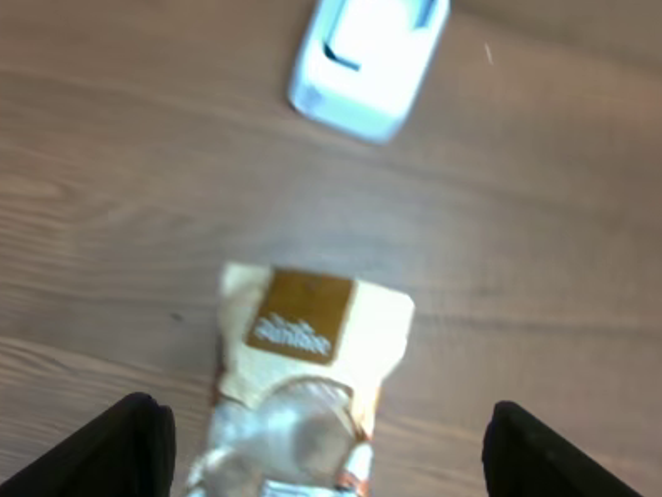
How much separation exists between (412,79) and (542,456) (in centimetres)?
37.4

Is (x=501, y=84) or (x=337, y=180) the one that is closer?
(x=337, y=180)

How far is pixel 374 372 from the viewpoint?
0.386 meters

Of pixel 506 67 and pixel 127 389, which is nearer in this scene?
pixel 127 389

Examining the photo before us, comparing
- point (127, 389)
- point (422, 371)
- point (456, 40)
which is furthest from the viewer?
point (456, 40)

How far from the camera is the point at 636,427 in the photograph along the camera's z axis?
480 mm

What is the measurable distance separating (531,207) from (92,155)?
1.236 feet

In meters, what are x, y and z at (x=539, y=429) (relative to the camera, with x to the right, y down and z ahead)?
(0.031, 0.027, 0.081)

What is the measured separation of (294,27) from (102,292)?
274 mm

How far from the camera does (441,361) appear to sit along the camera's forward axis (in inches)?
18.02

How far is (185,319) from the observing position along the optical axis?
427 millimetres

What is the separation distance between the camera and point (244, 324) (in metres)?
0.405

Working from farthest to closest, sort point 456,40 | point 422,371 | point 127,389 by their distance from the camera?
point 456,40 → point 422,371 → point 127,389

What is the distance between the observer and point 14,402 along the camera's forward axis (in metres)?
0.401

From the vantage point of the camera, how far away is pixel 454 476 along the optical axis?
449mm

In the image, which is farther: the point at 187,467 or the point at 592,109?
the point at 592,109

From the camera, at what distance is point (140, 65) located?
17.44 inches

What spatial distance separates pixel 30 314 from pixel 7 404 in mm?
68

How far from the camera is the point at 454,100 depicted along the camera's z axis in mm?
486

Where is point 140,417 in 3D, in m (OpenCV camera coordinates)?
(-0.031, 0.027, 0.087)

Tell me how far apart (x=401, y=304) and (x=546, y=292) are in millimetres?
167

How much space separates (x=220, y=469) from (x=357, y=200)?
0.235m

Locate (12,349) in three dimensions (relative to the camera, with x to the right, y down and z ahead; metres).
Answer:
(-0.240, 0.076, 0.405)
